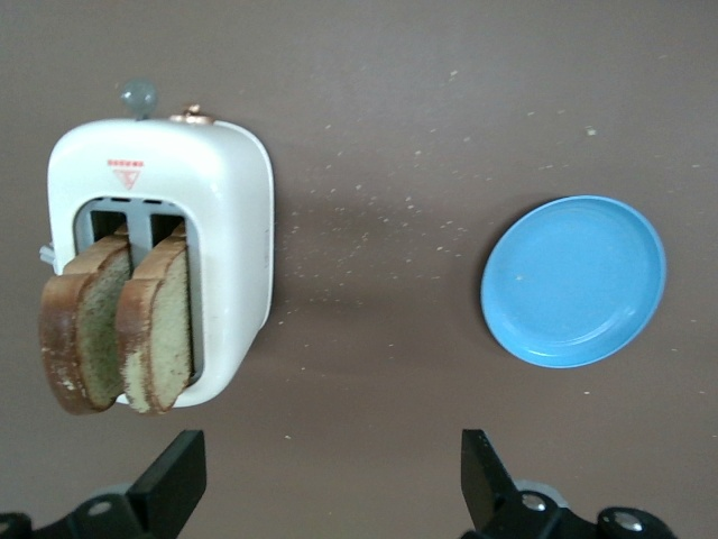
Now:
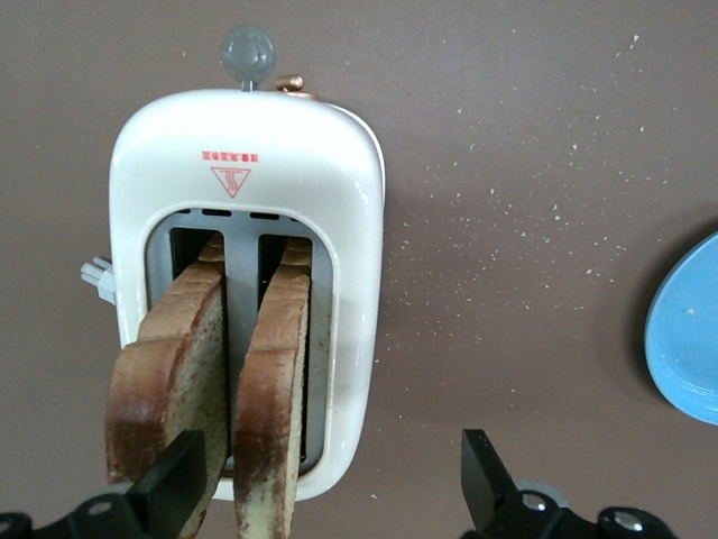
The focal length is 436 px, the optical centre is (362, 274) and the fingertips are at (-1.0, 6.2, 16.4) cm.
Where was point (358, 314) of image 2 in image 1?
[220, 267]
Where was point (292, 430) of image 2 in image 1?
[163, 334]
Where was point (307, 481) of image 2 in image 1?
[195, 387]
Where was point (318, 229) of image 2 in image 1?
[186, 209]
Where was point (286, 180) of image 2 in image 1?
[163, 177]
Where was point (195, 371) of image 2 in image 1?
[103, 298]
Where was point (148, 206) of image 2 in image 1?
[73, 196]
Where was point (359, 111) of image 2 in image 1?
[251, 127]
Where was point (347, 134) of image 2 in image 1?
[204, 147]
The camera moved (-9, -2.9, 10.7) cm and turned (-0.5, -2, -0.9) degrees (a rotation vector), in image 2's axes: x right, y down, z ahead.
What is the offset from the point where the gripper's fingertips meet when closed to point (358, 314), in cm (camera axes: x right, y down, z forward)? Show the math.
Match in image 1: (220, 267)
Lens distortion: small
With the camera's turn undone = (220, 267) rotated by (0.5, 2, 0.9) degrees = (237, 261)
Parallax in x = 237 - 358 = -121 px
Pixels from centre = 237 - 362 = -125 px
Depth = (focal length * move right - pixels from centre * move ahead) / parallax = (436 * (-9) - (-125) * 10.7) / (-121) = (-3924 - (-1337.5)) / (-121) = -2586.5 / (-121) = 21.4 cm
Right of the camera = (x - centre x) * depth / focal length = (358 - 362) * 21.4 / 436 = -0.2 cm
Down from the camera = (y - centre y) * depth / focal length = (314 - 274) * 21.4 / 436 = 2.0 cm
Offset = (right, down, depth) - fingertips = (-0.2, 2.0, 21.4) - (-1.0, 6.2, 16.4) = (0.8, -4.2, 5.0) cm
Between the fingers? no
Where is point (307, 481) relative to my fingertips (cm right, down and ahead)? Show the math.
Match in image 1: (195, 387)
Lens distortion: small
With the camera's turn undone = (195, 387) rotated by (0.5, 2, 0.9) degrees = (211, 379)
Parallax in y = 379 - 481 = -102 px
Pixels from centre = 379 - 274 = 105 px
Depth = (focal length * move down - pixels from centre * move ahead) / parallax = (436 * (-2.9) - 105 * 10.7) / (-102) = (-1264.4 - 1123.5) / (-102) = -2387.9 / (-102) = 23.4 cm
Right of the camera = (x - centre x) * depth / focal length = (307 - 362) * 23.4 / 436 = -3.0 cm
Down from the camera = (y - centre y) * depth / focal length = (481 - 274) * 23.4 / 436 = 11.1 cm
Offset = (right, down, depth) - fingertips = (-3.0, 11.1, 23.4) - (-1.0, 6.2, 16.4) = (-2.0, 4.9, 7.0) cm
Between the fingers? no
